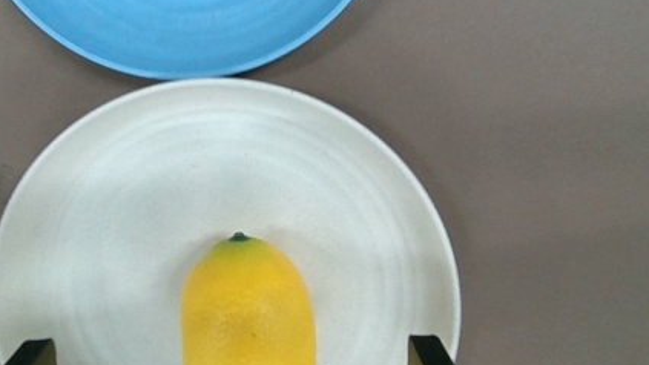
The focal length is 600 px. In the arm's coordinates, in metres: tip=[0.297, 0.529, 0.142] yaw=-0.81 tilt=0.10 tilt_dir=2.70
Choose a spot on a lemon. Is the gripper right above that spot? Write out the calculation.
Lemon: pixel (246, 312)
Where the gripper would land: (272, 213)
Error right in the picture ≈ -0.006 m
Error up in the picture ≈ -0.027 m
Picture right, in the arm's axes = (cos(yaw), sin(yaw)) = (cos(-0.81), sin(-0.81)) = (0.689, -0.724)
Picture up, in the arm's axes = (-sin(yaw), cos(yaw)) = (0.724, 0.689)
Move = error right × picture right + error up × picture up = -0.006 × (0.689, -0.724) + (-0.027) × (0.724, 0.689) = (-0.024, -0.014) m
New position = tip + move = (0.297, 0.529) + (-0.024, -0.014) = (0.273, 0.515) m
Length of the move = √((-0.024)² + (-0.014)²) = 0.028 m
Lined up (within 0.02 m)? 0.028 ≥ 0.02, so no
